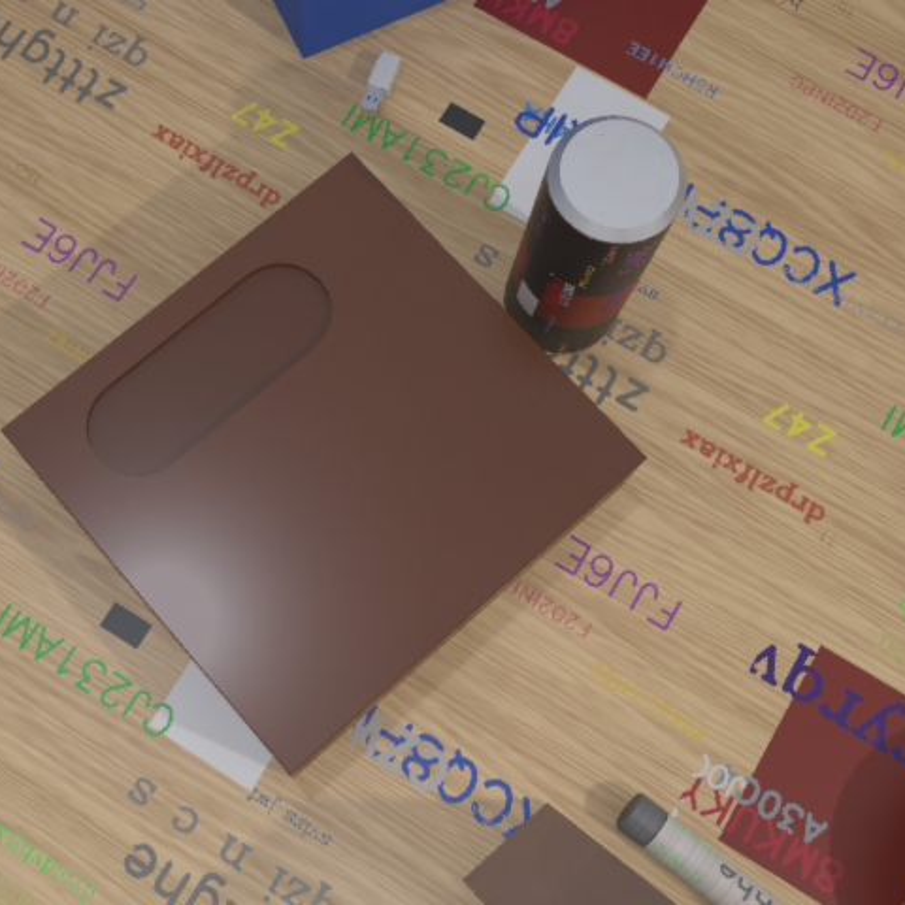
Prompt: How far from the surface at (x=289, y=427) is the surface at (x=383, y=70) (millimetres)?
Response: 203

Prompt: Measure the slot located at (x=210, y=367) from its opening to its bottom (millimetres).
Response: 4

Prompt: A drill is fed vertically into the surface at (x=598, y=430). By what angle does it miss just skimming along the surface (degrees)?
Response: 90

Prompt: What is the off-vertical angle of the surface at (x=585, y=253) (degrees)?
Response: 0

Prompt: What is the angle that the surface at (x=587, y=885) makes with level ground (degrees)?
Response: 60

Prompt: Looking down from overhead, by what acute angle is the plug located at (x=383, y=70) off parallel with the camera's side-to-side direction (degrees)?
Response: 70

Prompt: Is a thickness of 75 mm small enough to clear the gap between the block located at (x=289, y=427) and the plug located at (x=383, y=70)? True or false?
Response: false

